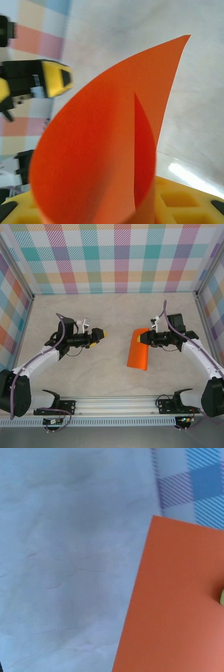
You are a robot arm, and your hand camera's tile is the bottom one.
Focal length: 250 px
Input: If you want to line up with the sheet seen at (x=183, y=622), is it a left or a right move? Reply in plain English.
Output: Right, no doubt.
